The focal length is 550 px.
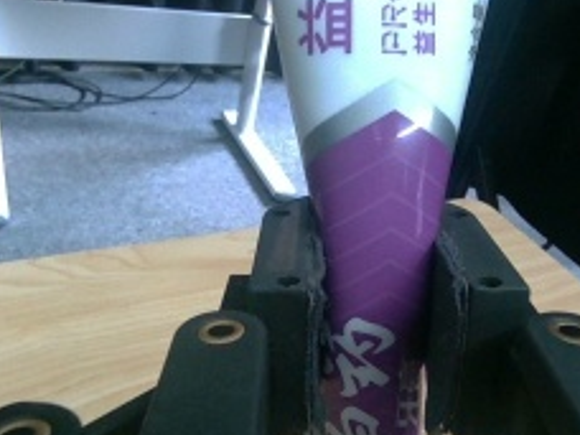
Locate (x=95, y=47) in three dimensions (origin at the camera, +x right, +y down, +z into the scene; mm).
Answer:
(-509, -447, 1478)

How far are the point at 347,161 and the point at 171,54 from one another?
158.4 centimetres

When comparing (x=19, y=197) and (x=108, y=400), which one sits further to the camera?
(x=19, y=197)

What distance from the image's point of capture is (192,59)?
1.603m

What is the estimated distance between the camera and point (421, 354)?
0.092m

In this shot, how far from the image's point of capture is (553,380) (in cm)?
6.3

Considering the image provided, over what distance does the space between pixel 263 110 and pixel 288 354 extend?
2001 millimetres

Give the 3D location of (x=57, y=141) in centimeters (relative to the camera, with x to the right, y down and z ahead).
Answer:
(-66.0, -21.6, 160.0)

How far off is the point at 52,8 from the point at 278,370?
1.524 m

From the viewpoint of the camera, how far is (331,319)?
0.091 m

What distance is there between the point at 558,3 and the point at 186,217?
111.7 centimetres

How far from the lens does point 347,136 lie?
0.278ft

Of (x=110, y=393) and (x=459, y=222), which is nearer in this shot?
(x=459, y=222)

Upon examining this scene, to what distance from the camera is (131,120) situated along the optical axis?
1784 millimetres

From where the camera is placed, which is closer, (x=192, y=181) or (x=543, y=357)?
(x=543, y=357)

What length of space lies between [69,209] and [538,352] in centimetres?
142.2

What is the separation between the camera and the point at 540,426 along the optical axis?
6.8 centimetres

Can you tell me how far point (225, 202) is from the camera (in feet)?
5.006

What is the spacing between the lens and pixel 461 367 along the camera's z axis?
7.8 centimetres

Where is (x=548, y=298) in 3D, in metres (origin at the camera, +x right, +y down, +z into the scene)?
(0.217, 0.068, 0.452)

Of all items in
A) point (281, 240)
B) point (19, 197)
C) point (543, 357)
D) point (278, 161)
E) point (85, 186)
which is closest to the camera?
point (543, 357)

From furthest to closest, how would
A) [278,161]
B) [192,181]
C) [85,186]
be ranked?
[278,161] → [192,181] → [85,186]
